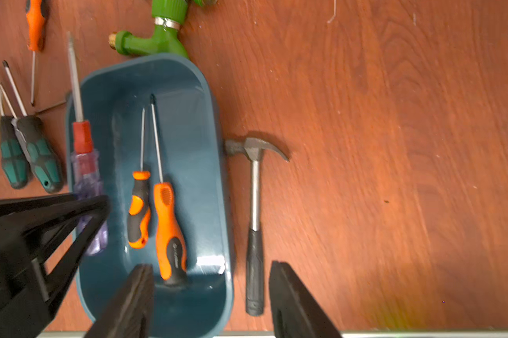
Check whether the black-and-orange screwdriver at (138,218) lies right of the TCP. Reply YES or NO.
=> NO.
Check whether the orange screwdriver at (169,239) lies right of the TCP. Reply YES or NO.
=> NO.
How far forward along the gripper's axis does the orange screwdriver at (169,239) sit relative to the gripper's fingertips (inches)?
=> 5.4 in.
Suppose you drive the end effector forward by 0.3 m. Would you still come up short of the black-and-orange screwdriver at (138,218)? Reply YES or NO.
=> NO.
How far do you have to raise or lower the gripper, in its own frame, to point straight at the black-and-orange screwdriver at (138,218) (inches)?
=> Down: 4.7 in.
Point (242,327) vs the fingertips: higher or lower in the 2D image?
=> Lower.
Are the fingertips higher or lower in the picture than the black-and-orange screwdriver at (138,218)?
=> Lower.
